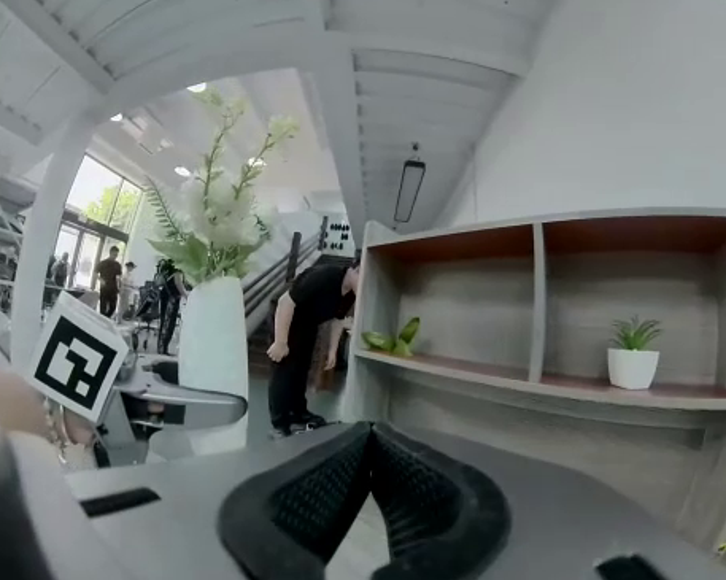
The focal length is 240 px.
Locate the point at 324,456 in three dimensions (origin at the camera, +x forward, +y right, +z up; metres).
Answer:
(0.071, -0.014, -0.057)

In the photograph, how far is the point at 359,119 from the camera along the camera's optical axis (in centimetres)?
181.7

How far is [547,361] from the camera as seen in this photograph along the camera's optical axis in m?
0.321

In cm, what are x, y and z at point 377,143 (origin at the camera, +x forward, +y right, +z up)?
(206.9, 12.0, 136.3)

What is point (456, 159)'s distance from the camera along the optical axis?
2.054 metres

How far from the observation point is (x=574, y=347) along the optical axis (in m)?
0.295

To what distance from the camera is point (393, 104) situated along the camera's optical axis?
5.266ft

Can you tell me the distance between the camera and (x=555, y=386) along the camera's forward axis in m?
0.210

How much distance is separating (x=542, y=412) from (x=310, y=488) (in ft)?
1.345

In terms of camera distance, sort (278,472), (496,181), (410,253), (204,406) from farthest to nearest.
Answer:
(496,181) > (410,253) > (204,406) > (278,472)

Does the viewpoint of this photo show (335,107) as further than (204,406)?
Yes

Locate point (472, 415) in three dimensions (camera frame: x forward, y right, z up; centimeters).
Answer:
(37.6, 20.0, -22.8)

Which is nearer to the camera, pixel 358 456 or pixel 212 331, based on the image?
pixel 358 456

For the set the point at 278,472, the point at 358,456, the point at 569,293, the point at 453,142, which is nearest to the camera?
the point at 278,472

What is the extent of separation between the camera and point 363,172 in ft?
8.263

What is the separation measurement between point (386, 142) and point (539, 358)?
7.529 feet

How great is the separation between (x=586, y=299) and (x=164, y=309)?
13.103 feet

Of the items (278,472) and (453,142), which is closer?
(278,472)

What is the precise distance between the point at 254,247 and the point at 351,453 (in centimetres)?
21.9

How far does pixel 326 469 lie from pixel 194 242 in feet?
0.730

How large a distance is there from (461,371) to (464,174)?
2.350m

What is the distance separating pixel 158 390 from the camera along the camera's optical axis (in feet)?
0.517

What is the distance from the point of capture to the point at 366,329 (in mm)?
463
